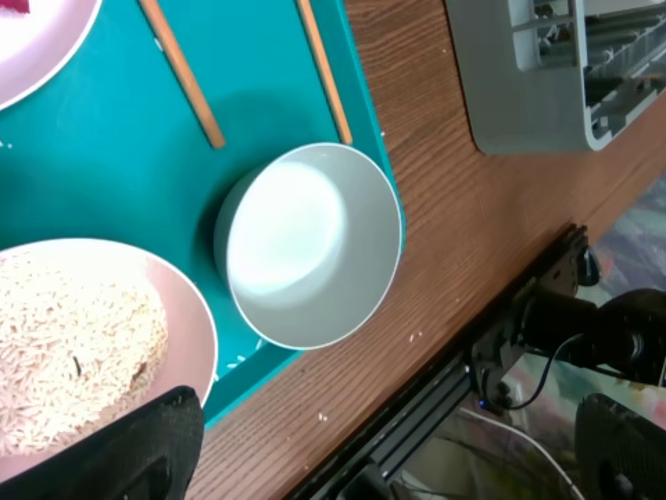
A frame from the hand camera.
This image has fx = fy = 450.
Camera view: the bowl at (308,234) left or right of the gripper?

Left!

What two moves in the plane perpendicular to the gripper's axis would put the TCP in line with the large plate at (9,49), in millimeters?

It's 157 mm left and 66 mm up in the gripper's frame.

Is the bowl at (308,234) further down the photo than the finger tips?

No.

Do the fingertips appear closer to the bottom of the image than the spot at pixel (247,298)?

Yes.

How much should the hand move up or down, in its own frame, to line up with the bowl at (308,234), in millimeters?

The up/down offset of the bowl at (308,234) from the tool axis, in gripper coordinates, is 51 mm down.

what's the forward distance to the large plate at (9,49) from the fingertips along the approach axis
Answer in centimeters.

13.1 cm in the pointing direction.

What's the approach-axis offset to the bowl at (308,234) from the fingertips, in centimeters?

Around 20.7 cm to go.

